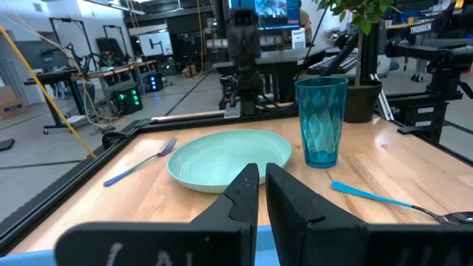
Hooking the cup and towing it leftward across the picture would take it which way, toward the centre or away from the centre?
toward the centre
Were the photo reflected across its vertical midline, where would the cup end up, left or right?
left
